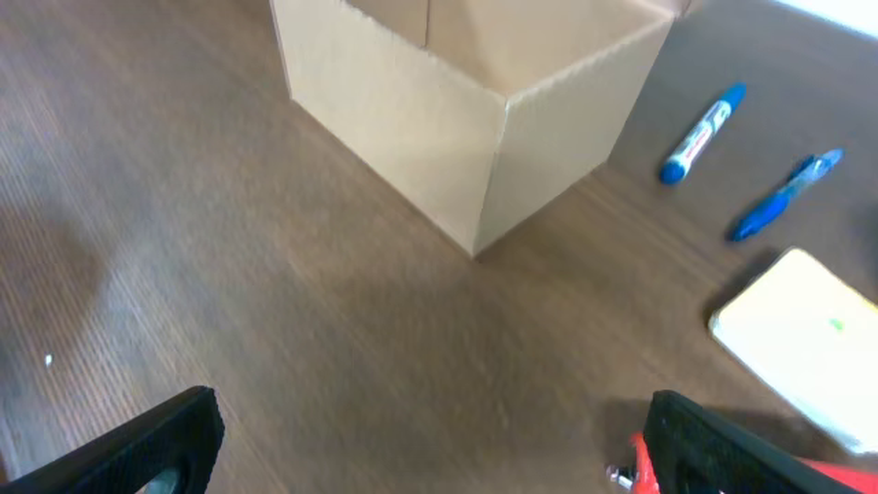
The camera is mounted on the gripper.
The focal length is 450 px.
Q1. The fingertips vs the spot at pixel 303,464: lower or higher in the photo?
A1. higher

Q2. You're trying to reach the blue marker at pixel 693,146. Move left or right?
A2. right

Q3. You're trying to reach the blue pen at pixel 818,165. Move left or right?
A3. right

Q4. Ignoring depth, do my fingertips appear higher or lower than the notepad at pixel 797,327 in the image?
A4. lower

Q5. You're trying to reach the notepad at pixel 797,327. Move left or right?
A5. right

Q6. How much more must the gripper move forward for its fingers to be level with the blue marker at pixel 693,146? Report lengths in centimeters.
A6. 23.5 centimeters

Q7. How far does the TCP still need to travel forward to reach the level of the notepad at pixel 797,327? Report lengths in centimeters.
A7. 11.6 centimeters

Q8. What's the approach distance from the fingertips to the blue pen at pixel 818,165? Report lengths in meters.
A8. 0.233 meters

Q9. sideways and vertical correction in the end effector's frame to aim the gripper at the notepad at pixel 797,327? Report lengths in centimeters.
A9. right: 18.4 centimeters, down: 6.0 centimeters

